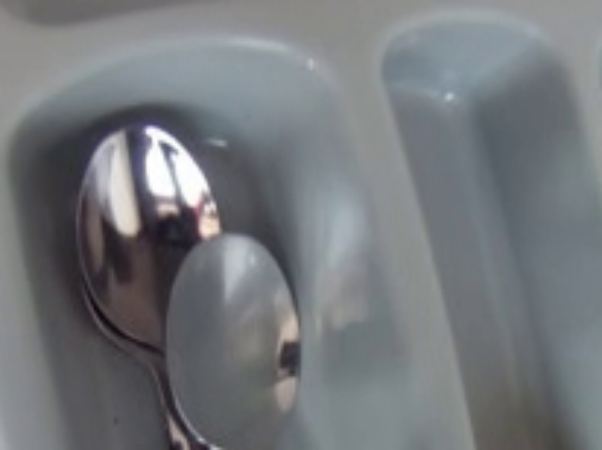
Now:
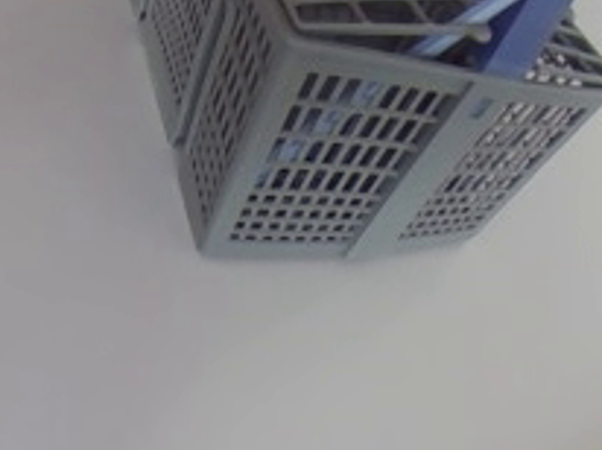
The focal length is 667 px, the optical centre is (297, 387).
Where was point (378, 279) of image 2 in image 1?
out of view
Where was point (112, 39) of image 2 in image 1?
out of view
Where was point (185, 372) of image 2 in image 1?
out of view
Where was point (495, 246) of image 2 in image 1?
out of view
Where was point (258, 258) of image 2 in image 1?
out of view
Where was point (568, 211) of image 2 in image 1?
out of view
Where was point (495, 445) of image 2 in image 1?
out of view
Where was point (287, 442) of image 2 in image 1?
out of view
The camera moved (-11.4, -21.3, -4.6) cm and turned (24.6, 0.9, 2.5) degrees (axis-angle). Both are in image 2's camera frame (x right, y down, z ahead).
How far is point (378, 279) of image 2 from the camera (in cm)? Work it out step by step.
Same point in image 1: out of view, so can't triangulate
Estimated depth ≈ 29.6 cm
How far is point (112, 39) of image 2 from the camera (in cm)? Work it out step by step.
Same point in image 1: out of view, so can't triangulate
Estimated depth ≈ 30.4 cm
